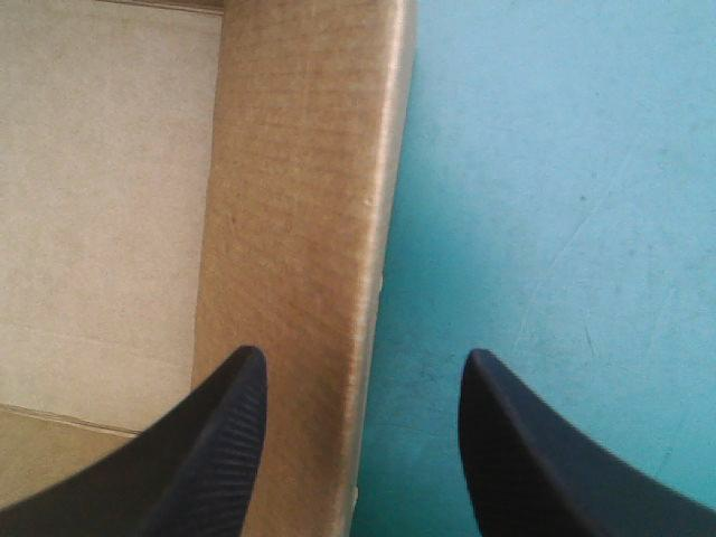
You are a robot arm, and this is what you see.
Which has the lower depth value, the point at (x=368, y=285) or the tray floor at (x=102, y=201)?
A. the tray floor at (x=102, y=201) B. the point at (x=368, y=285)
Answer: B
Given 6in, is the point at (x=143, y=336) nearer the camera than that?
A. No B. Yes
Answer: A
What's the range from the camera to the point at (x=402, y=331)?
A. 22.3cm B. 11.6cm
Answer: A
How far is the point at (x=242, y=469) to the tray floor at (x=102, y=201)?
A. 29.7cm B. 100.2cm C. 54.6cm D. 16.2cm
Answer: D
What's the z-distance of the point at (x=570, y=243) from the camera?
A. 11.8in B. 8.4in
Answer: B
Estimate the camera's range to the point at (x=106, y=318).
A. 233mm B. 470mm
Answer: A
